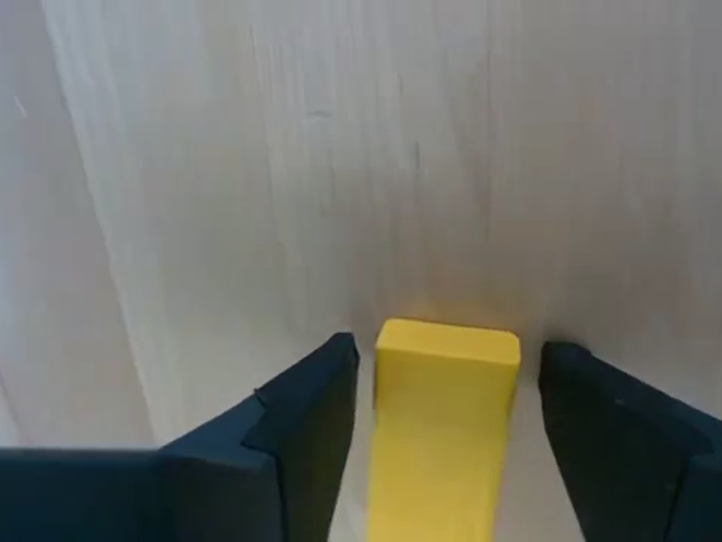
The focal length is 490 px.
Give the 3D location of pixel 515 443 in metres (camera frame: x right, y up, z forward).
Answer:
(0.036, -0.040, 0.109)

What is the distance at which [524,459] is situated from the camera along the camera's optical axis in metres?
0.110

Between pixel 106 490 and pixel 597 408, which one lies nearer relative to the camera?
pixel 106 490

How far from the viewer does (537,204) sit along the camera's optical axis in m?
0.093

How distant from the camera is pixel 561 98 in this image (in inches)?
3.42

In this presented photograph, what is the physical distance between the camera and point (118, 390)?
5.40 inches

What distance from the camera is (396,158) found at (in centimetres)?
9.9

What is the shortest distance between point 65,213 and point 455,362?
0.101 m

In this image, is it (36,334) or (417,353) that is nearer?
(417,353)

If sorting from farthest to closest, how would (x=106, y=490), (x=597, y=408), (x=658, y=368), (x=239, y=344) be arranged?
(x=239, y=344) > (x=658, y=368) > (x=597, y=408) > (x=106, y=490)

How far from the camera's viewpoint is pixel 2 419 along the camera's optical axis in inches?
6.01

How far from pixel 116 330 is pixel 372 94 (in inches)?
3.51

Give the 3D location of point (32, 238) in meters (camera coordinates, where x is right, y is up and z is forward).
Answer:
(-0.083, 0.008, 0.130)

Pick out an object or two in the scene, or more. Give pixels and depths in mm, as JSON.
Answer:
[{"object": "yellow block", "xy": [444, 414], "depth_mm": 91}, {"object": "wooden table", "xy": [369, 151], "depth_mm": 100}]

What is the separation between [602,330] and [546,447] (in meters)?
0.031

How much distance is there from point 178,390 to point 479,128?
100mm

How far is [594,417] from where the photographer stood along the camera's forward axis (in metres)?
0.075

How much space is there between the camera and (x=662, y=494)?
0.058 m
